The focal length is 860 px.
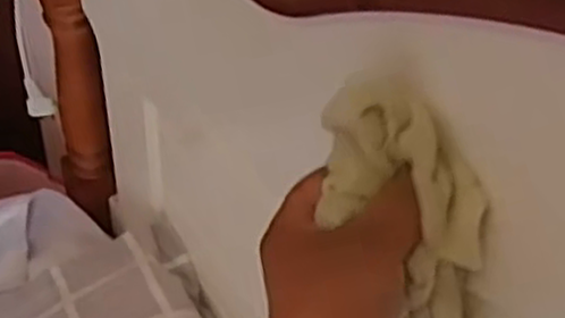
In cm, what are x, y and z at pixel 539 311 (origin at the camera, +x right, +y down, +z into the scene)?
(10.9, 6.5, 36.6)

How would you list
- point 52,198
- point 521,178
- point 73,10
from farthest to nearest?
point 52,198 > point 73,10 > point 521,178

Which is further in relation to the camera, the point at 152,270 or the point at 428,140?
the point at 152,270

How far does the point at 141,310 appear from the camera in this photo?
72.7cm

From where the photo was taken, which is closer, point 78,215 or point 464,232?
point 464,232

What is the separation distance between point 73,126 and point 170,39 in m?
0.30

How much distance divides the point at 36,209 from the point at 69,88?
14.8cm

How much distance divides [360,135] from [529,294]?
9.9 centimetres

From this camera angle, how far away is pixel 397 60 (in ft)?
1.25

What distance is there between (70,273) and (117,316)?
7.9 cm

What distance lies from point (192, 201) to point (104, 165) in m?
0.23

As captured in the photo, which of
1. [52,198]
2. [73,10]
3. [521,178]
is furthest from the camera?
[52,198]

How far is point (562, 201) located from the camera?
34.4cm

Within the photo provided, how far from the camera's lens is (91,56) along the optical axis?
2.722 ft

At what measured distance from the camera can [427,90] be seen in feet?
1.23

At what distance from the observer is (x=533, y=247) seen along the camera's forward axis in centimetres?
35.5

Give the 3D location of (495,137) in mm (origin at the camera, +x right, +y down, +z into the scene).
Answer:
(88, -9, 363)

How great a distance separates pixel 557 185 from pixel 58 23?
1.925ft

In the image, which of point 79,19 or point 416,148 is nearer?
point 416,148

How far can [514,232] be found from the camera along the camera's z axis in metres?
0.36

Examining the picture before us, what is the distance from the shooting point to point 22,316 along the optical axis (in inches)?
28.98

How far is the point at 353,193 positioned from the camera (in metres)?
0.38

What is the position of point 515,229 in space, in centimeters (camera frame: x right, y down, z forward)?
(9.7, 3.0, 36.2)
